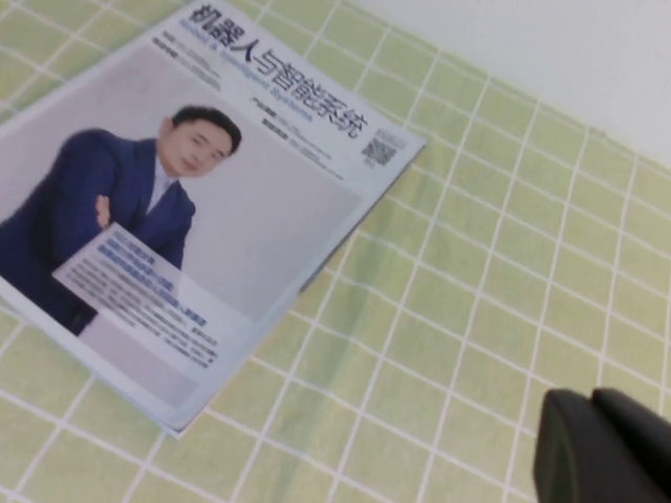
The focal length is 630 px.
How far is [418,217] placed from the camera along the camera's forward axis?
1.497ft

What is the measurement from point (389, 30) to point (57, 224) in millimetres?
318

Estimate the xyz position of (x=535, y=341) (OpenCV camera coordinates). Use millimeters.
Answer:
(135, 51, 429)

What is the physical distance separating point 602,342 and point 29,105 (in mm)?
414

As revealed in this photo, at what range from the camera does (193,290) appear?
381mm

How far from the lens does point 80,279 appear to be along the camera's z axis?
14.43 inches

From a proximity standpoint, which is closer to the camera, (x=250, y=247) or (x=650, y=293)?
(x=250, y=247)

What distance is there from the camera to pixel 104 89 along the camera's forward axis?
1.428ft

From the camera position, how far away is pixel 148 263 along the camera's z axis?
0.383 m

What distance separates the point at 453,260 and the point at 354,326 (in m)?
0.095

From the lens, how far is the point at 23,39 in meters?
0.438

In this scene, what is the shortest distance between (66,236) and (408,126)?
26.3 centimetres

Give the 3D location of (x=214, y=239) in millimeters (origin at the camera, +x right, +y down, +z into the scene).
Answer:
(-75, -16, 402)

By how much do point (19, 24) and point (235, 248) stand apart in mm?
224

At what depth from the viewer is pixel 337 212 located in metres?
0.438

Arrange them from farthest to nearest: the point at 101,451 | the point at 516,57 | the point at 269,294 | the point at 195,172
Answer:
1. the point at 516,57
2. the point at 195,172
3. the point at 269,294
4. the point at 101,451

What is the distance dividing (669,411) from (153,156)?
1.255 feet

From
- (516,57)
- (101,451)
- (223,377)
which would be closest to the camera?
(101,451)

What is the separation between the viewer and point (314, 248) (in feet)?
1.372

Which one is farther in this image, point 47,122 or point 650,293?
point 650,293

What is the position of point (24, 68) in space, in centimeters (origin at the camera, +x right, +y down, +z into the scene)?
(-20.6, -13.1, 42.7)

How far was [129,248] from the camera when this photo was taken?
38.4 cm

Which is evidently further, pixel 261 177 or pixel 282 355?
pixel 261 177
